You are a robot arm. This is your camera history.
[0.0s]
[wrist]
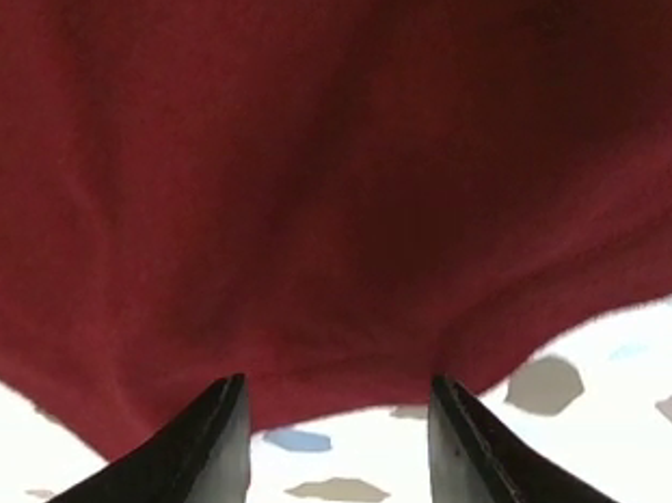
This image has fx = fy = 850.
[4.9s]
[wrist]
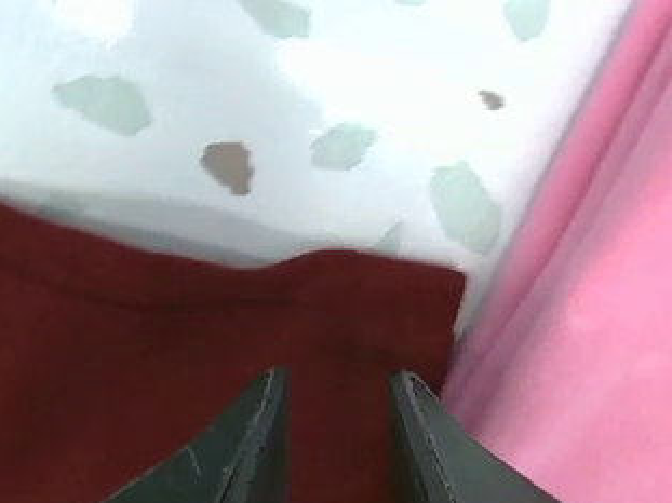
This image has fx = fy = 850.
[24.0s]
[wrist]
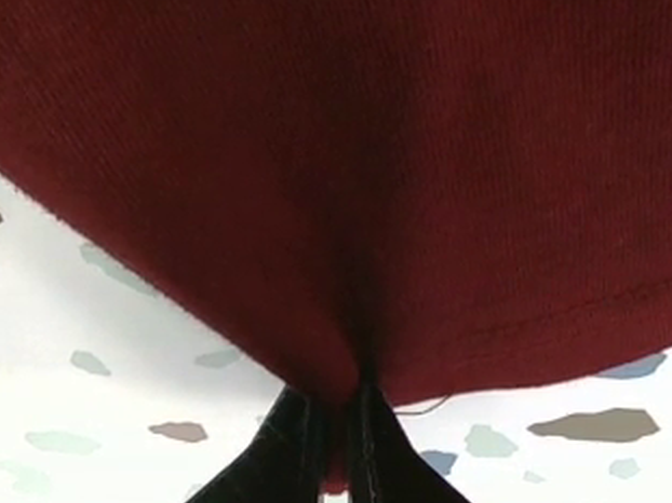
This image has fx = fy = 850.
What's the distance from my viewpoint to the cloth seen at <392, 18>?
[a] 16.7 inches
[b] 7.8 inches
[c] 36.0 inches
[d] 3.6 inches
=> d
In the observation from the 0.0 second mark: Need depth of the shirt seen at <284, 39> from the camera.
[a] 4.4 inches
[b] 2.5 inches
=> a
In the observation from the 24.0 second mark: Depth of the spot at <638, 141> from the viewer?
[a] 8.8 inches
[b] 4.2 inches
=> b
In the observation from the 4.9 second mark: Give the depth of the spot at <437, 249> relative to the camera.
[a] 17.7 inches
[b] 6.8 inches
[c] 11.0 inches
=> b
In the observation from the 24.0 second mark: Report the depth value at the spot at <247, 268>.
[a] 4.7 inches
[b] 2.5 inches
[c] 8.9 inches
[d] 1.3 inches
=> a
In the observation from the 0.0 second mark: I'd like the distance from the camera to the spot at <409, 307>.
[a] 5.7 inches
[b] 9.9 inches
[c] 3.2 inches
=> a
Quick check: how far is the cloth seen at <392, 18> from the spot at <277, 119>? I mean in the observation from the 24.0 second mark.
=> 0.7 inches
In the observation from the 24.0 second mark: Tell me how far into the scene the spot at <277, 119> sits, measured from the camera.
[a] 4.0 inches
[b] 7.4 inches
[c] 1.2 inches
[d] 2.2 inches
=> a
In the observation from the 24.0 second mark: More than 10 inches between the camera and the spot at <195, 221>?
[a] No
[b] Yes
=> a
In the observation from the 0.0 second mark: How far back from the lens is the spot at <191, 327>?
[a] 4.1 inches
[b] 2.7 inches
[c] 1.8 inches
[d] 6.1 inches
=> d
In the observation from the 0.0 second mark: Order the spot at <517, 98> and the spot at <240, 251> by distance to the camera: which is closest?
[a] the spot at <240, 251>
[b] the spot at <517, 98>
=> b
